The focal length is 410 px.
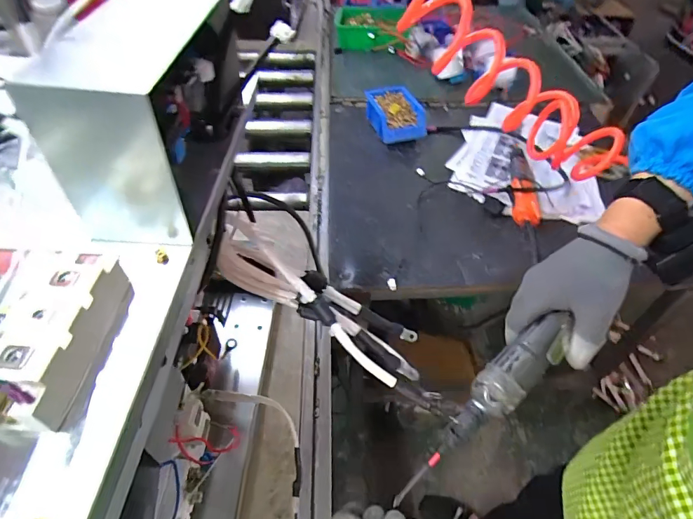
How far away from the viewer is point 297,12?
1.50 m

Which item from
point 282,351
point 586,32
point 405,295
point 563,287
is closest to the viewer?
point 563,287

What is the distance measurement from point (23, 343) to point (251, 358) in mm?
454

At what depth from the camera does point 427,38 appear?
118.7cm

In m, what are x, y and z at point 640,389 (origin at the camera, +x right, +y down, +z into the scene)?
(0.915, 0.406, 1.276)

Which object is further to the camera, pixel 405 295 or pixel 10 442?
pixel 405 295

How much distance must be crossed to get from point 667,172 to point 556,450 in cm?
115.6

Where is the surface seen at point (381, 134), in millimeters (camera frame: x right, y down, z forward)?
(80, -289, 945)

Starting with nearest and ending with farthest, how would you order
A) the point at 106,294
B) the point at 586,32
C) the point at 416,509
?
1. the point at 106,294
2. the point at 416,509
3. the point at 586,32

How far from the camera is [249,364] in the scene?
2.068ft

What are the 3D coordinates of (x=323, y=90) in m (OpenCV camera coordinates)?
(-0.070, -0.524, 1.266)

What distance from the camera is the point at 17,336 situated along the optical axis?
19.4 cm

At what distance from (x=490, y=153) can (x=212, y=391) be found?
0.77 m

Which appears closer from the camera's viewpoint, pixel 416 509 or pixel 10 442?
pixel 10 442

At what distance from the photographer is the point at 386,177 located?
89.0cm

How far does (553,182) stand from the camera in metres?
0.81

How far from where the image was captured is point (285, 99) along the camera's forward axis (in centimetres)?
115.1

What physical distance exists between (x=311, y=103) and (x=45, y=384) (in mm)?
1100

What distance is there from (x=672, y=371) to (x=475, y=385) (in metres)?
1.45

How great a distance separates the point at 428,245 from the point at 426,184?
0.17m

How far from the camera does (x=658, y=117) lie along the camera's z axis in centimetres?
37.6

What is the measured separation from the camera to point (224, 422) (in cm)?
56.8

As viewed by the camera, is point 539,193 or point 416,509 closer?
point 539,193
